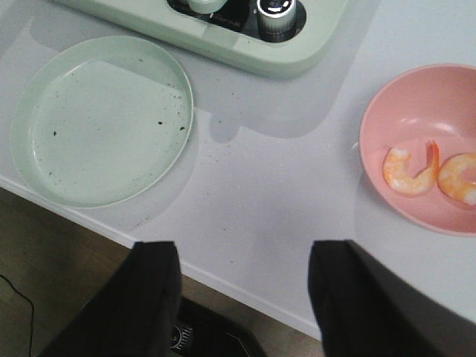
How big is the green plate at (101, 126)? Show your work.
True span ~ 18.7 cm
Edges: (15, 165), (188, 78)
Span in the image = sqrt((188 - 15)**2 + (165 - 78)**2) = 194 px
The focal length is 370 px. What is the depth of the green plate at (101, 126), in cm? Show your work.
Distance = focal length * true span / span in the image = 370 * 18.7 / 194 = 35.7 cm
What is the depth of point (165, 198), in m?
0.349
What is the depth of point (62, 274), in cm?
120.1
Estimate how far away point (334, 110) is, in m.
0.358
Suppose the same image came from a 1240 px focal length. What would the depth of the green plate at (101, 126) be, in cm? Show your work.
Distance = focal length * true span / span in the image = 1240 * 18.7 / 194 = 119.5 cm
